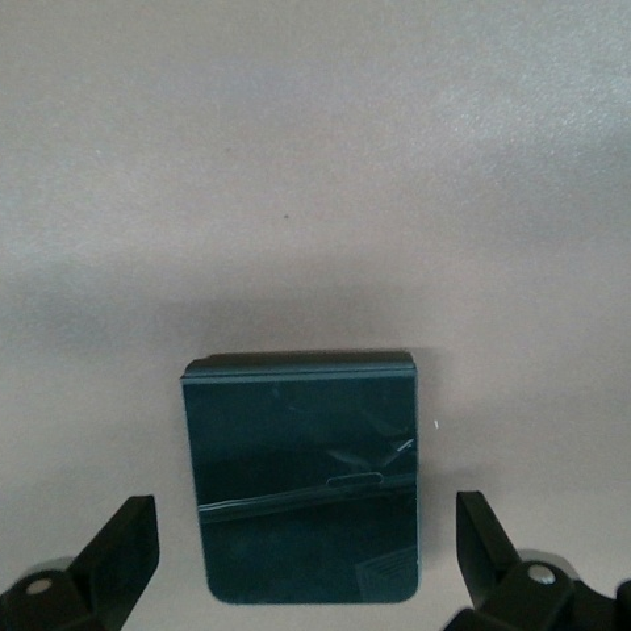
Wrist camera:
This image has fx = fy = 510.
Operator: What left/right and up/down correction puts the phone dead ahead of the jaws?
Robot: Left by 0.2 centimeters, up by 1.1 centimeters.
